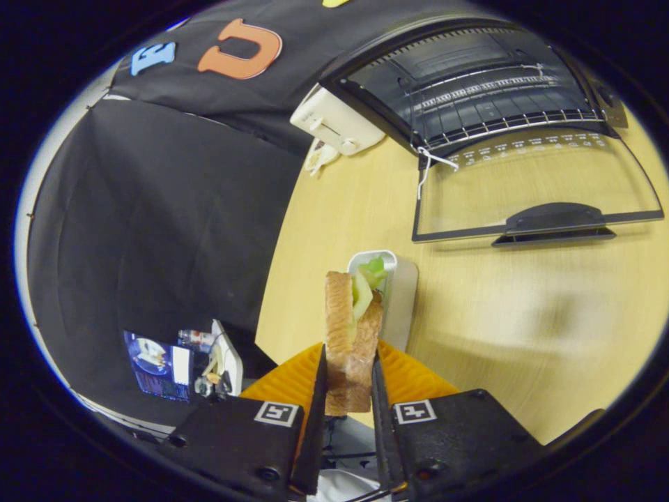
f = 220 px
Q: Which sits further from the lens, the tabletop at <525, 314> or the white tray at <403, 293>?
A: The white tray
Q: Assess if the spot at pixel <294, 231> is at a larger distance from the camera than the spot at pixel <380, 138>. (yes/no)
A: Yes
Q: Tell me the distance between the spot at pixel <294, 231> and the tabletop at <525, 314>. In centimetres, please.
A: 48.4 cm
